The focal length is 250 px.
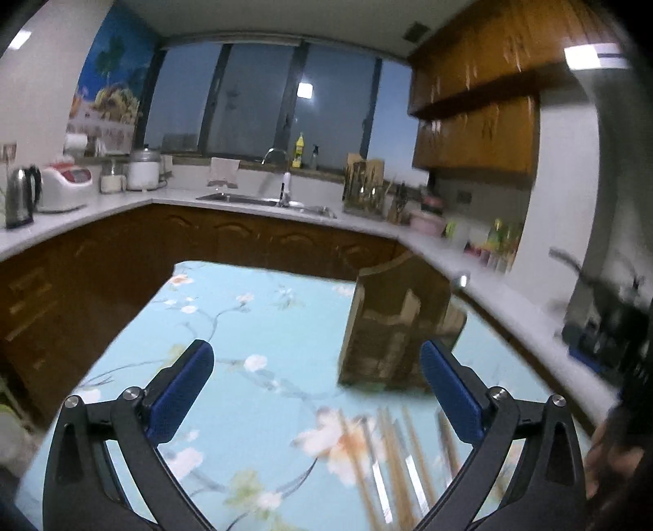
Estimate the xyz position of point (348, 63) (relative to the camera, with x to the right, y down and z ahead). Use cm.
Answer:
(28.5, -171.2, 158.7)

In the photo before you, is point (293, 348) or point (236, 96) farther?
point (236, 96)

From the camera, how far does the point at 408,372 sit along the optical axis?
0.301 metres

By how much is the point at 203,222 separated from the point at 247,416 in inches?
47.83

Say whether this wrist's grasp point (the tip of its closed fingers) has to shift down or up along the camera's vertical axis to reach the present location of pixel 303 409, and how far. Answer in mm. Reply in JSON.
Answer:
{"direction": "down", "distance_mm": 133}

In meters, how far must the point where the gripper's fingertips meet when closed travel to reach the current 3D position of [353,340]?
0.175

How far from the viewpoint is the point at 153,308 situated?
0.381 metres

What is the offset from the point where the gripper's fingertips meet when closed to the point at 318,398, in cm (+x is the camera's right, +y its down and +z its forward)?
(0.5, 12.9, 15.6)

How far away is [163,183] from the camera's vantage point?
1598mm

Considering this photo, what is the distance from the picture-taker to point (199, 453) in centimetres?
17.7

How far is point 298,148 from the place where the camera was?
163.2cm

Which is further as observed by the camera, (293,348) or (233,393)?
(293,348)

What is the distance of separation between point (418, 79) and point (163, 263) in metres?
2.195

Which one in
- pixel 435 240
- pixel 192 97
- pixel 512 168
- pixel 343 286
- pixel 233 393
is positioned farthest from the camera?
pixel 192 97

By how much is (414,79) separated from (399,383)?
2131 millimetres

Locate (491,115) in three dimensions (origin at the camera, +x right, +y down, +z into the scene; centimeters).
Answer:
(87.7, -75.4, 83.6)

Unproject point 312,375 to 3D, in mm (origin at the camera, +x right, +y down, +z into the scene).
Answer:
(-3, 147, 327)

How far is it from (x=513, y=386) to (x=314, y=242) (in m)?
1.136

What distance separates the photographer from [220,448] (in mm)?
191

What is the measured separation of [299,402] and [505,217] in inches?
56.10

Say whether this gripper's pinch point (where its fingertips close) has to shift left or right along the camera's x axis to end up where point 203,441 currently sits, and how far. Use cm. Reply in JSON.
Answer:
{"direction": "left", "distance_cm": 11.1}

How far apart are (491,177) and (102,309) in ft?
6.877

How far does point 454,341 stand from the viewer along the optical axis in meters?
0.277

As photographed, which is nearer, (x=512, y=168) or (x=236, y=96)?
(x=512, y=168)

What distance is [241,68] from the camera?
1543 mm

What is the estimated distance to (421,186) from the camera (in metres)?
1.867

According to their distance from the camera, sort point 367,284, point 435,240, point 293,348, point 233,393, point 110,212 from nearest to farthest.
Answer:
point 233,393 < point 367,284 < point 293,348 < point 110,212 < point 435,240
